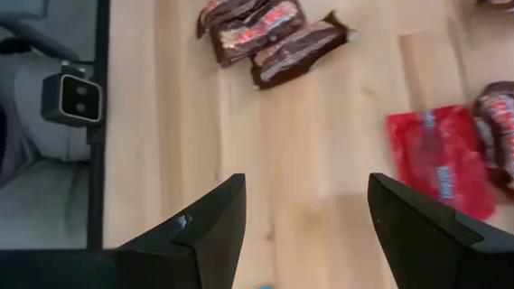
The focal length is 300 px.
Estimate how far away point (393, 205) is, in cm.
8.7
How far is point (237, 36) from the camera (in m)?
0.281
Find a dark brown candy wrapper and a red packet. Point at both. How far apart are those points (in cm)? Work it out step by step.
Dark brown candy wrapper: pixel (239, 37), depth ≈ 28.1 cm
Red packet: pixel (440, 164), depth ≈ 23.0 cm
Gap across the image ≈ 20.2 cm
Depth gap = 28.1 - 23.0 = 5.1 cm
Total distance = √(gap across the image² + depth gap²) = √(20.2² + 5.1²) = 20.8 cm
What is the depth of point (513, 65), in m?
0.238
